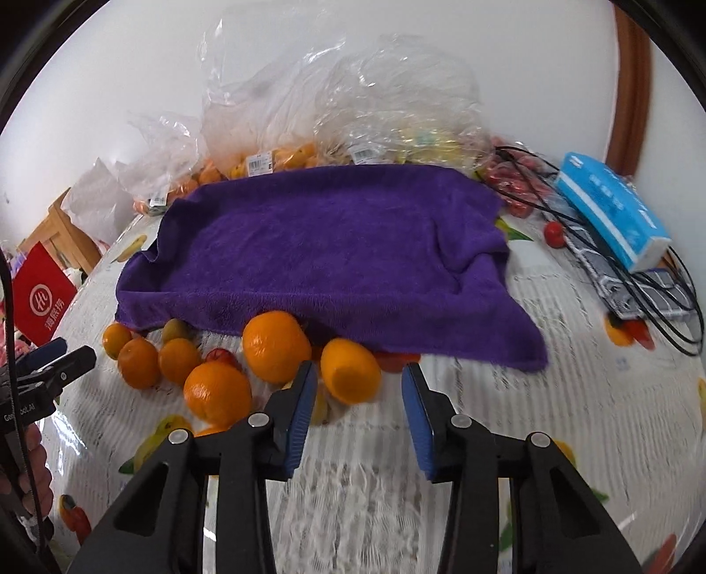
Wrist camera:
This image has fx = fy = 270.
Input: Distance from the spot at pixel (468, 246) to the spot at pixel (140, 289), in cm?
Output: About 30.5 centimeters.
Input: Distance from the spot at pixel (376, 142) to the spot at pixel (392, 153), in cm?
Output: About 2.3 centimeters.
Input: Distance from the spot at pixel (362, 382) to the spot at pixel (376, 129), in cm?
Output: About 27.7 centimeters.
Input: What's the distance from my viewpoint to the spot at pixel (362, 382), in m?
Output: About 0.142 meters.
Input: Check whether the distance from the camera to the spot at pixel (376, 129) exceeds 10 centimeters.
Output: Yep.
